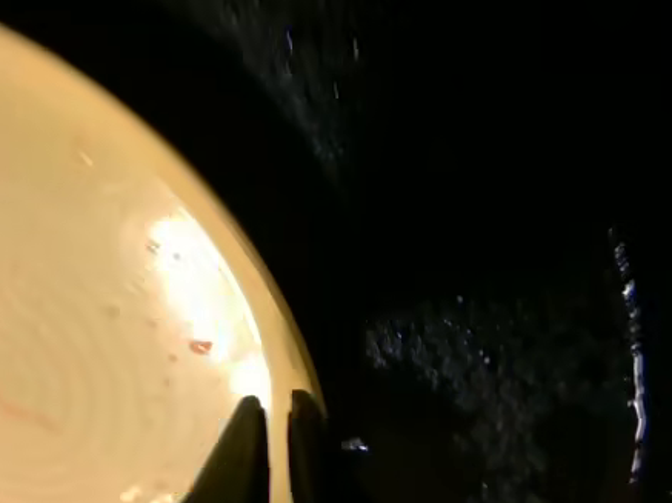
Operator: What's the lateral misalignment of the plate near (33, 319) relative to the jaws (inches)? Return JSON. Use signs: + is left.
Robot: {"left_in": 2.3}
Operator: How far forward until the jaws are level with the plate (inches)? Return JSON.
Robot: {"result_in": 1.4}
